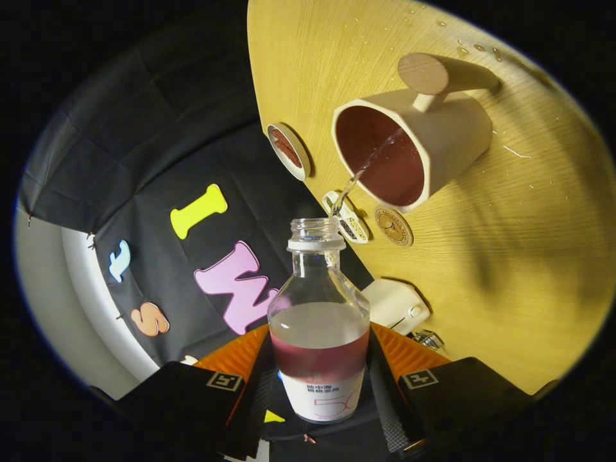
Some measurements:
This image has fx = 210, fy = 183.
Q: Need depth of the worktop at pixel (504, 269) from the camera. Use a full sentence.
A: The worktop at pixel (504, 269) appears at a camera distance of 179 millimetres.
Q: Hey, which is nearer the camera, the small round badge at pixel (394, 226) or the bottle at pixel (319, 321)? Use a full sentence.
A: Weighing the small round badge at pixel (394, 226) against the bottle at pixel (319, 321) for camera distance, the nearer is the bottle.
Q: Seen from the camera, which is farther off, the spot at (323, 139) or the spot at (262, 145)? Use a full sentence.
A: Between the spot at (323, 139) and the spot at (262, 145), the more distant from the lens is the spot at (262, 145).
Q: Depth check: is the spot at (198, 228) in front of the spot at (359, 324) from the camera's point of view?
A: no
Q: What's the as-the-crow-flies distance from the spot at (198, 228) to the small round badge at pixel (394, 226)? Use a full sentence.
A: The distance of the spot at (198, 228) from the small round badge at pixel (394, 226) is about 797 millimetres.
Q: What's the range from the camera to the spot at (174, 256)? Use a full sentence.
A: The z-distance from the camera to the spot at (174, 256) is 820 millimetres.
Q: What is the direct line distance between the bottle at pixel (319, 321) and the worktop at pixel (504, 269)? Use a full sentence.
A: A straight line from the bottle at pixel (319, 321) to the worktop at pixel (504, 269) would be 263 millimetres long.
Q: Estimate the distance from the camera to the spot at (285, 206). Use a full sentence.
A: From the viewpoint of this photo, the spot at (285, 206) is 855 millimetres away.
